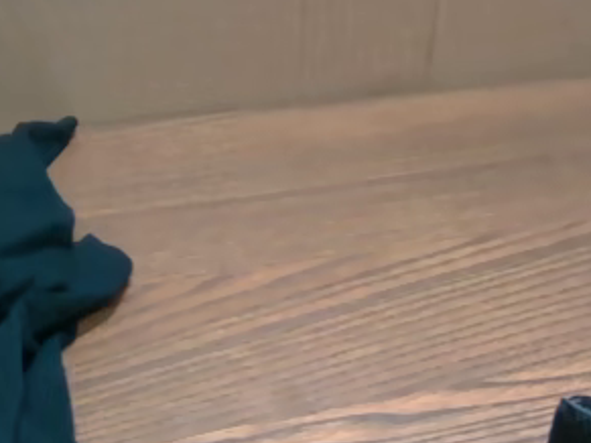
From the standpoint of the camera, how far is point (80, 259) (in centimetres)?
38.2

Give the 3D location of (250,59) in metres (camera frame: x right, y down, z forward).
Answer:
(-0.044, -0.155, 0.623)

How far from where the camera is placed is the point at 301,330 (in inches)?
14.83

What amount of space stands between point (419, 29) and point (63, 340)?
48.1 cm

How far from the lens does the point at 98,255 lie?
1.274 feet

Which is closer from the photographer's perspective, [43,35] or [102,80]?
[43,35]

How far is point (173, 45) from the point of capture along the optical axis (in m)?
0.590

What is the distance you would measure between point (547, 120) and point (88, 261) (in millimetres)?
461

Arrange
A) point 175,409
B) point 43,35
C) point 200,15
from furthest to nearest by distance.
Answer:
point 200,15
point 43,35
point 175,409

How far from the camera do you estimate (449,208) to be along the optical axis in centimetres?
49.5

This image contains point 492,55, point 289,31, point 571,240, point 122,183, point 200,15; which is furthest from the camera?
point 492,55

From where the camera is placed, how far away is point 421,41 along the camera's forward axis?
679mm

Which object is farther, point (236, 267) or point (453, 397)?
point (236, 267)

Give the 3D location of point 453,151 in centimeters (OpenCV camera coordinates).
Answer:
(13.5, -6.1, 58.0)

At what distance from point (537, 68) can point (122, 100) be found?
455 mm

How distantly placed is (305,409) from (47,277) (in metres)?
0.150

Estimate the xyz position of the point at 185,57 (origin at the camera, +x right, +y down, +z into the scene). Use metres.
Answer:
(-0.103, -0.152, 0.600)

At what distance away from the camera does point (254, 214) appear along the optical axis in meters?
0.479

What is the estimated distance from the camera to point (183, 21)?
0.580 metres

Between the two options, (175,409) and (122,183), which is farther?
(122,183)

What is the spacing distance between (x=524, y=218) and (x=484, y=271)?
0.259ft

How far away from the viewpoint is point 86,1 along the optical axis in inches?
21.34

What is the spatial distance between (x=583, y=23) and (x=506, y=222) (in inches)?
14.63
